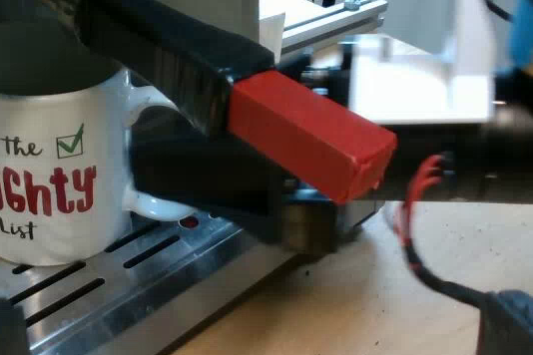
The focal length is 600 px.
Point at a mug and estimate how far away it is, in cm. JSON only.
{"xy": [25, 151], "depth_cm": 25.3}
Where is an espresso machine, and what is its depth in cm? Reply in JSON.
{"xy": [193, 2], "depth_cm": 38.1}
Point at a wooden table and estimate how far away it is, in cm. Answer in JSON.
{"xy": [334, 349], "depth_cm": 34.5}
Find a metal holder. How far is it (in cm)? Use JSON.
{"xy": [215, 81], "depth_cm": 17.5}
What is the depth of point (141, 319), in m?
0.286
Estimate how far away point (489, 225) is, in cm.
45.0
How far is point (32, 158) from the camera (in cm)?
25.5
